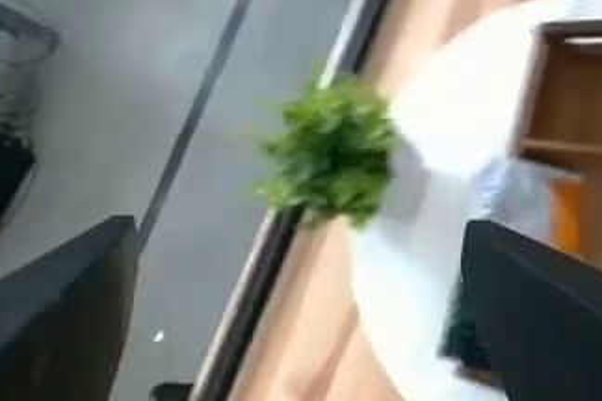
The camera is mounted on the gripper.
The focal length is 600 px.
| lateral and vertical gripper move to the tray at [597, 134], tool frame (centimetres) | right: 21.8; down: 7.4 |
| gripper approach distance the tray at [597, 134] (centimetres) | 28.6 |
